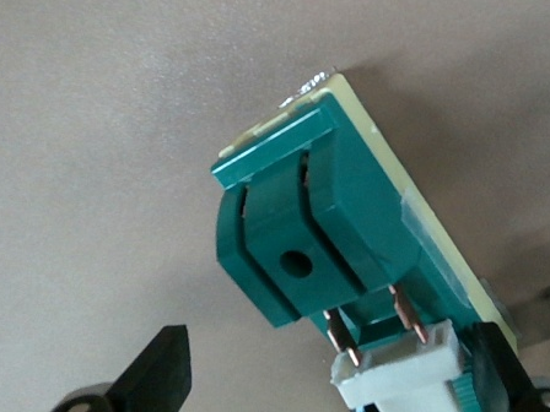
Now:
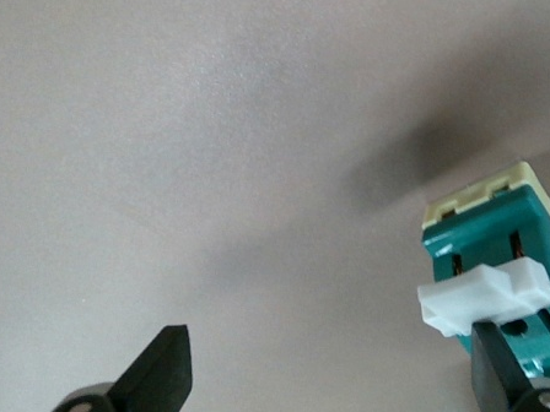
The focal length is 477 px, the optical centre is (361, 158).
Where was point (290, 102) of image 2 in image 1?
[60, 2]
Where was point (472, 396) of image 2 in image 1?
[321, 376]
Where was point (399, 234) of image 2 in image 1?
[211, 175]
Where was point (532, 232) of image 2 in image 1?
[324, 149]
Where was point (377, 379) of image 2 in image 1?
[215, 359]
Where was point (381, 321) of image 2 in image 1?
[208, 287]
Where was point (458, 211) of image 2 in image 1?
[256, 132]
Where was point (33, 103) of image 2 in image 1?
out of view
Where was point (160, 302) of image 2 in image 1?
out of view
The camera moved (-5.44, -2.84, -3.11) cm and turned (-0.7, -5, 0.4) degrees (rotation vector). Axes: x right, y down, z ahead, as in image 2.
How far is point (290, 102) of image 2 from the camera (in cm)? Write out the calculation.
In image 1: (60, 2)
Lens distortion: small
Corrected for the turn = (60, 2) rotated by (0.7, 5, -0.4) degrees = (113, 5)
Parallax in x = 113 - 290 = -177 px
Pixels from centre = 113 - 361 = -248 px
Depth = (focal length × move right - pixels from centre × move ahead) / parallax = (477 × (-5.44) - (-248) × (-3.11)) / (-177) = (-2594.88 - 771.28) / (-177) = -3366.16 / (-177) = 19.0 cm
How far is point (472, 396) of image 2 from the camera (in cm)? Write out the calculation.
In image 1: (321, 376)
Lens distortion: small
Corrected for the turn = (321, 376) rotated by (0.7, 5, -0.4) degrees = (364, 368)
Parallax in x = 364 - 472 = -108 px
Pixels from centre = 364 - 361 = 3 px
Depth = (focal length × move right - pixels from centre × move ahead) / parallax = (477 × (-5.44) - 3 × (-3.11)) / (-108) = (-2594.88 - (-9.33)) / (-108) = -2585.55 / (-108) = 23.9 cm
